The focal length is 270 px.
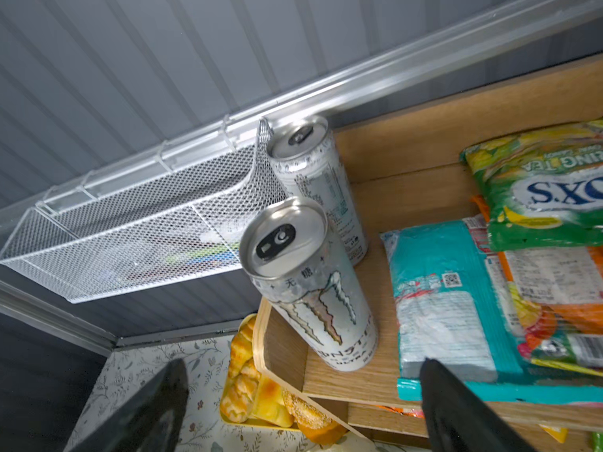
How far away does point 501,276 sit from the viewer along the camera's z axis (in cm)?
20.2

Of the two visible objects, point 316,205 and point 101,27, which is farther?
point 101,27

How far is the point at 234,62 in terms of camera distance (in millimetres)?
287

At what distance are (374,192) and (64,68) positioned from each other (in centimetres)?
38.6

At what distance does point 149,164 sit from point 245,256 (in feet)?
0.908

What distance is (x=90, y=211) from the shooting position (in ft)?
1.362

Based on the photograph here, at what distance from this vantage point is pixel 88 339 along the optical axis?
0.818 m

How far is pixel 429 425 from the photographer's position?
89 millimetres

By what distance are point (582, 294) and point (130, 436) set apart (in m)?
0.254

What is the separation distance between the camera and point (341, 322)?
16.9 centimetres

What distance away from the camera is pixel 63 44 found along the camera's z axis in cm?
28.3

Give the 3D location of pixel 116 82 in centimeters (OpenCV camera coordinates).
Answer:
(-21.4, -15.6, 30.9)

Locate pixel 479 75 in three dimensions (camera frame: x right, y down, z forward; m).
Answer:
(0.193, -0.152, 0.283)

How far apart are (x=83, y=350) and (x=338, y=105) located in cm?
99.8

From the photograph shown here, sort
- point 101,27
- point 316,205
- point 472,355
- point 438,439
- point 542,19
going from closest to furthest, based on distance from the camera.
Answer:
point 438,439 → point 316,205 → point 472,355 → point 542,19 → point 101,27

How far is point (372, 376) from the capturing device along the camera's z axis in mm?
220

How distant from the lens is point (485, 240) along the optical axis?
0.224 m

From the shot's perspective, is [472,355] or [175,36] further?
[175,36]

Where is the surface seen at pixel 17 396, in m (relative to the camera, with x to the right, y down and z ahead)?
(-0.698, 0.392, 0.667)

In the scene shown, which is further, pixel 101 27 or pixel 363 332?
pixel 101 27

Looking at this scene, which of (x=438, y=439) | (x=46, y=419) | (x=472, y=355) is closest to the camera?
(x=438, y=439)

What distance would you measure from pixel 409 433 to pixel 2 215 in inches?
27.64

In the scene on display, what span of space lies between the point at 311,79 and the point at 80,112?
29.3cm
